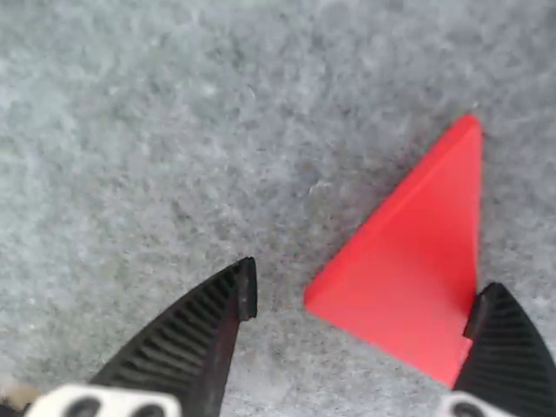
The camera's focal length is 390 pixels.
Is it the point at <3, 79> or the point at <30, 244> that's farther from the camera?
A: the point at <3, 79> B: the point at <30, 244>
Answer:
B
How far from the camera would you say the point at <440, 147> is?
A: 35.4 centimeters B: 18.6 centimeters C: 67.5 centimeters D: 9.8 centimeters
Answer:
D
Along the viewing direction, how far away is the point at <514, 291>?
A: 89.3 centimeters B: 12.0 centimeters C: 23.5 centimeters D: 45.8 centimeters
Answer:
B
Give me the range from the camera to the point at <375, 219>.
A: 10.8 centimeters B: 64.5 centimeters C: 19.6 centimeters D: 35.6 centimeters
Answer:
A
